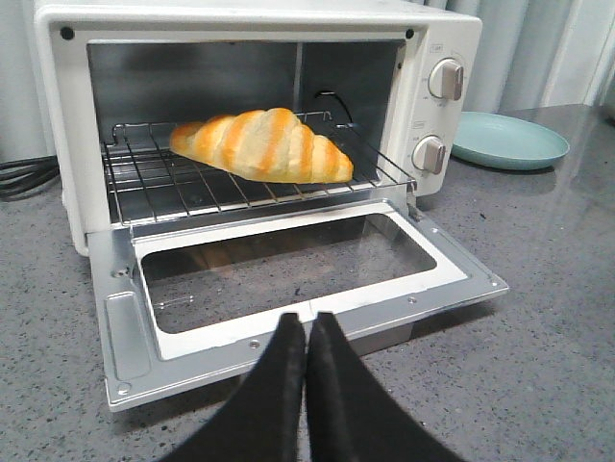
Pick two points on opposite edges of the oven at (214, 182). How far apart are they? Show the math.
True size: about 34.4 cm
Edge pixels: (66, 208), (451, 142)
Size in pixels = sqrt((451 - 66)^2 + (208 - 142)^2) = 391 px
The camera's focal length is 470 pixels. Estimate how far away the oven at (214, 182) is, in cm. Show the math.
Distance = focal length * true size / size in pixels = 470 * 34.4 / 391 = 41.4 cm
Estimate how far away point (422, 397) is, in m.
0.312
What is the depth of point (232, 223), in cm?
40.7
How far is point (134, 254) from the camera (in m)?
0.357
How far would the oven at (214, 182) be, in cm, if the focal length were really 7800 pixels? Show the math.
Distance = focal length * true size / size in pixels = 7800 * 34.4 / 391 = 686.2 cm
